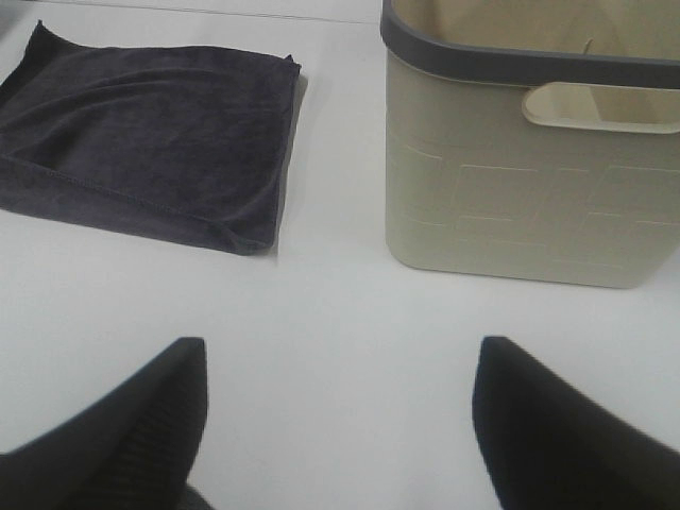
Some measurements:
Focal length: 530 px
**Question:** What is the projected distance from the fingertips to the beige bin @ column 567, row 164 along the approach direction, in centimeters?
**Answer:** Approx. 21.0 centimeters.

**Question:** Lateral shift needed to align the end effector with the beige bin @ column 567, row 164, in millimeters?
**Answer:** Something like 141 millimeters to the right.

